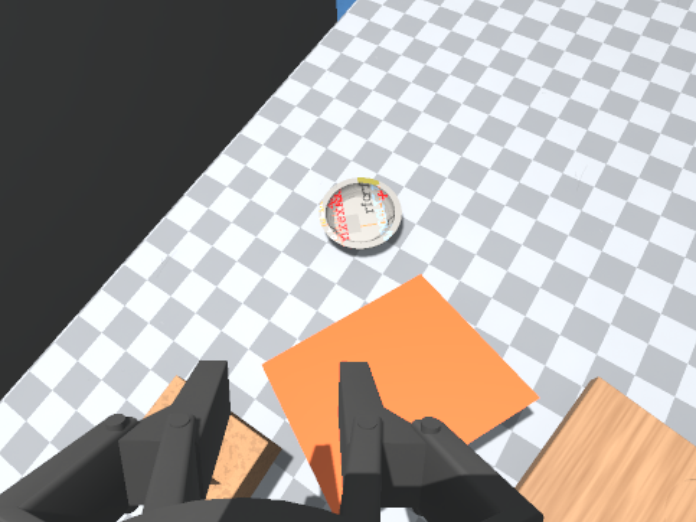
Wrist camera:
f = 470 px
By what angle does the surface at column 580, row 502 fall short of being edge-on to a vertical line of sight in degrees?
~90 deg.
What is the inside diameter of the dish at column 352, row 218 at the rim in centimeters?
~5.0 centimetres.
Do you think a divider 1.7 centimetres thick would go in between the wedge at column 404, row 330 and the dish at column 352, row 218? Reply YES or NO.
YES.
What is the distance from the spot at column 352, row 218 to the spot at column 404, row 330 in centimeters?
~9.4 centimetres.
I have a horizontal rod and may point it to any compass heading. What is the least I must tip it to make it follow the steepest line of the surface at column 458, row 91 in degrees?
~0 deg.
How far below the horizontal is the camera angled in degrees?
~65 deg.
